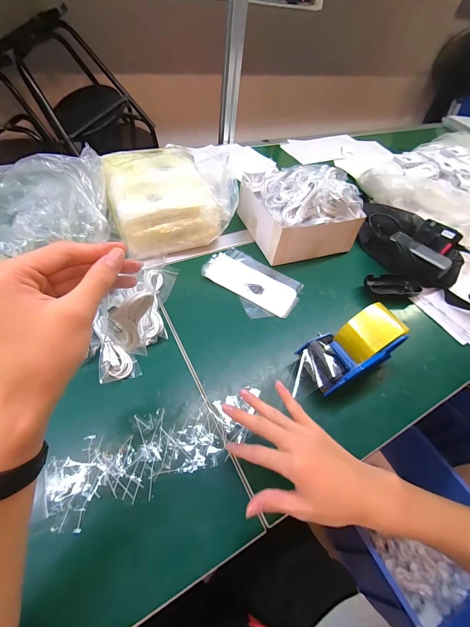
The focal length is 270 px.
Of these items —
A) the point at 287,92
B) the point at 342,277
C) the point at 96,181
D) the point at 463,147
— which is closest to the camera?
the point at 96,181

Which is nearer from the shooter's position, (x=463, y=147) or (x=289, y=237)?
(x=289, y=237)

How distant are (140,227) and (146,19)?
4.249 ft

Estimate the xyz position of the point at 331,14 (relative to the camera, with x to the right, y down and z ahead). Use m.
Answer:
(0.651, -2.015, 1.851)

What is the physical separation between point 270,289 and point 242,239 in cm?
16.4

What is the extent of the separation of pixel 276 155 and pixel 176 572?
1.068 meters

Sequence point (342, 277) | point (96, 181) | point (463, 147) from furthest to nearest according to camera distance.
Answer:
point (463, 147) > point (342, 277) > point (96, 181)

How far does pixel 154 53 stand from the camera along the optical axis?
1.256m

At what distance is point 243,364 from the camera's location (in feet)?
1.409

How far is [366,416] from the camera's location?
1.326ft

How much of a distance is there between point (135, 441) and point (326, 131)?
8.237ft

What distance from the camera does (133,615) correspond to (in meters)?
0.268

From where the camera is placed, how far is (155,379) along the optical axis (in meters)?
0.401

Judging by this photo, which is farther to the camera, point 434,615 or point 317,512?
point 434,615

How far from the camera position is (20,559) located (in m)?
0.201

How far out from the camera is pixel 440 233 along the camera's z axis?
1.935 ft

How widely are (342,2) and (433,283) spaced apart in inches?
91.95

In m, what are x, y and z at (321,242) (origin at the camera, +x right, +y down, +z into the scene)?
(0.179, -0.147, 0.567)

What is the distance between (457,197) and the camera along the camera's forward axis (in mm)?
694

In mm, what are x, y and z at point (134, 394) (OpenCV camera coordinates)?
(-142, 113, 386)

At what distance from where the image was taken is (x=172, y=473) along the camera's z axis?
0.332m

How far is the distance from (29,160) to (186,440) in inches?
21.11

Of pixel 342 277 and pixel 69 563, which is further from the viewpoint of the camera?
pixel 342 277
